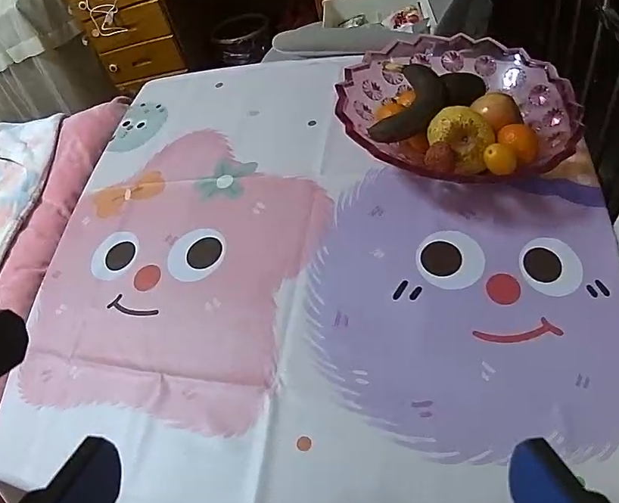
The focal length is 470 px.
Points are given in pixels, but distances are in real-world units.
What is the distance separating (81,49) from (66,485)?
1.845 meters

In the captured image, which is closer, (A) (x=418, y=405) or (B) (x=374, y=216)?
(A) (x=418, y=405)

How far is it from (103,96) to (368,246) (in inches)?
63.48

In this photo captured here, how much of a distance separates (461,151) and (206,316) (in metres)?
0.298

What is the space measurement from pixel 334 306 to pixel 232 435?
0.148m

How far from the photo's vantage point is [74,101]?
1.554 m

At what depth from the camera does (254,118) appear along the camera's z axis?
1.995ft

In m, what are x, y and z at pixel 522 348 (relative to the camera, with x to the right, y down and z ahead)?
(0.184, 0.080, 0.363)

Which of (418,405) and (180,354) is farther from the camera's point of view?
(180,354)

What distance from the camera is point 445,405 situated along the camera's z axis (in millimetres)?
349

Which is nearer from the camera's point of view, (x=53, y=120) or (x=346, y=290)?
(x=346, y=290)

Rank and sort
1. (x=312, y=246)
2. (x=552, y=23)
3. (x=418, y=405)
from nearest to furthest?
(x=418, y=405)
(x=312, y=246)
(x=552, y=23)

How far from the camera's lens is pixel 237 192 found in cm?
53.1

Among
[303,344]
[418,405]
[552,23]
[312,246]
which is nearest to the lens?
[418,405]

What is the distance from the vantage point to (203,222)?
1.685ft

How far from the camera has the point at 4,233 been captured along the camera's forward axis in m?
0.777

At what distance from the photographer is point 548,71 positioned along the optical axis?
47.2 cm

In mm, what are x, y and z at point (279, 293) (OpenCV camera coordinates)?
(-29, 40, 441)

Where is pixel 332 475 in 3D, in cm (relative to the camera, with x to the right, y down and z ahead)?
(1.8, 17.6, 33.4)

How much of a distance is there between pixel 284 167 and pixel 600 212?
1.189ft

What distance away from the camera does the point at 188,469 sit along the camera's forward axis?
35.6 centimetres

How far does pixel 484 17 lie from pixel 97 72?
4.785ft

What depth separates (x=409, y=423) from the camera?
34.7 centimetres
